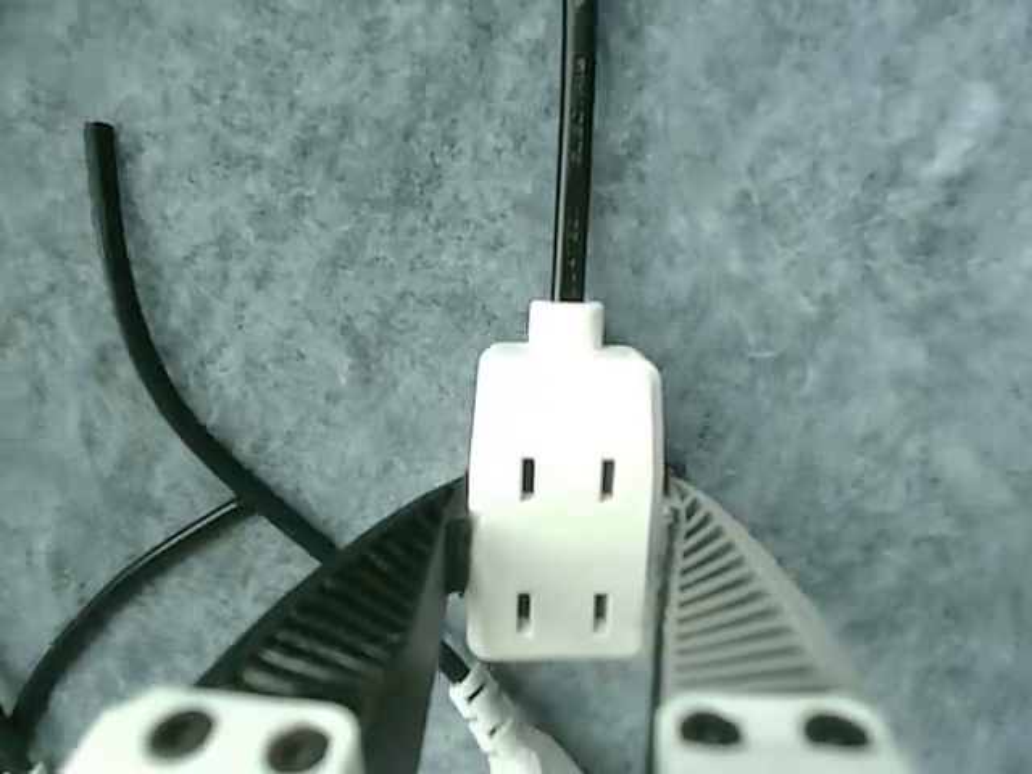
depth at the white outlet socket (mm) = 111
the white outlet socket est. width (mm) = 30
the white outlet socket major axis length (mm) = 57
